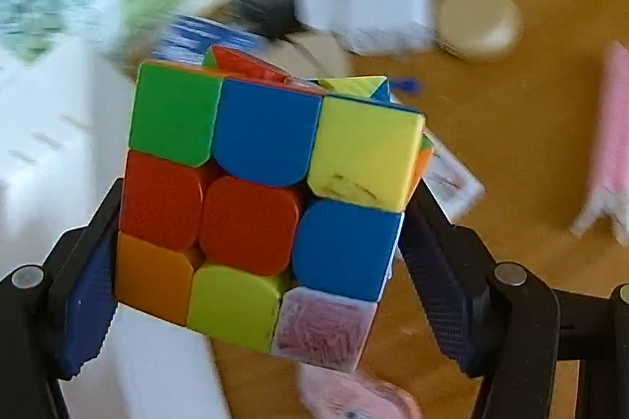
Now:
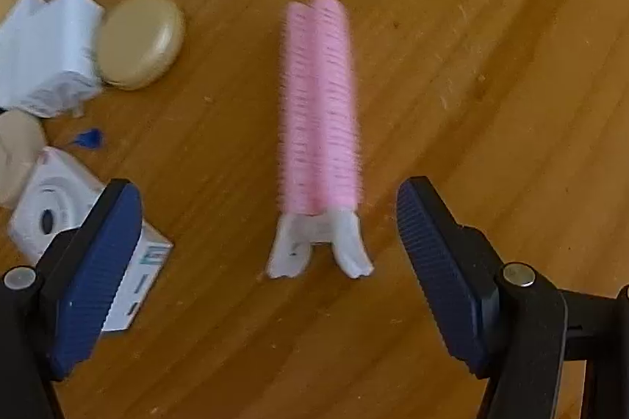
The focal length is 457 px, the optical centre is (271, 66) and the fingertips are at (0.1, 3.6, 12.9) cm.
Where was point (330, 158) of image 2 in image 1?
out of view
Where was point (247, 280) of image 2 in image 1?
[534, 231]
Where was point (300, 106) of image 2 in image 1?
[617, 117]
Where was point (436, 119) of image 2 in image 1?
out of view
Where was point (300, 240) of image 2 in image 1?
[603, 207]
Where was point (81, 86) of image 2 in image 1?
[416, 40]
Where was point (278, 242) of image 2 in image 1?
[589, 205]
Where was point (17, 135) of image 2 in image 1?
[331, 58]
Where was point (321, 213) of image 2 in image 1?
[619, 193]
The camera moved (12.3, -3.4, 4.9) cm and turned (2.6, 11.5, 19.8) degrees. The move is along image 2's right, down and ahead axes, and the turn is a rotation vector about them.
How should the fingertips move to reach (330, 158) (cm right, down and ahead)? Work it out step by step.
In image 1: out of view, so can't triangulate
Estimated depth ≈ 14.7 cm
Right of the camera = (x − centre x) × depth ÷ focal length = (330 − 271) × 14.7 ÷ 457 = 1.9 cm
Down from the camera = (y − centre y) × depth ÷ focal length = (158 − 66) × 14.7 ÷ 457 = 3.0 cm
From the fingertips = (right, down, depth) − fingertips = (1.9, 3.0, 14.7) − (0.1, 3.6, 12.9) = (1.8, -0.6, 1.8) cm
Between the fingers? no
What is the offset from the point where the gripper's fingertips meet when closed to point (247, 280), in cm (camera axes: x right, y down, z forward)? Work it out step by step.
In image 1: (534, 231)
Lens distortion: too large to triangulate
Estimated depth ≈ 16.3 cm
Right of the camera ≈ -0.9 cm
Down from the camera ≈ 8.3 cm
From the fingertips = (right, down, depth) − fingertips = (-0.9, 8.3, 16.3) − (0.1, 3.6, 12.9) = (-1.0, 4.7, 3.4) cm
Between the fingers? no
